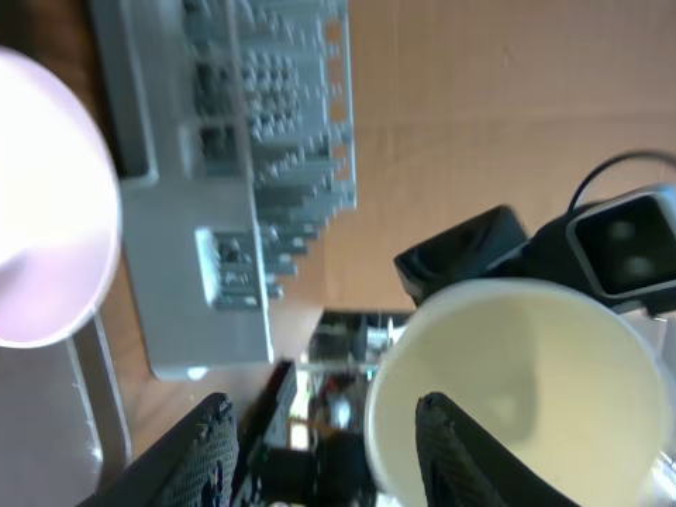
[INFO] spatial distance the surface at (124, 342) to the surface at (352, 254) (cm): 72.7
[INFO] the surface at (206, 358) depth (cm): 35.0
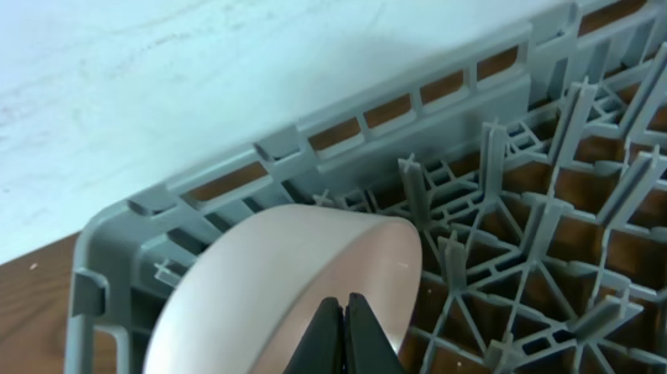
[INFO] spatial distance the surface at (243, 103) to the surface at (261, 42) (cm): 5.8
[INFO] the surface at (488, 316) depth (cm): 24.6
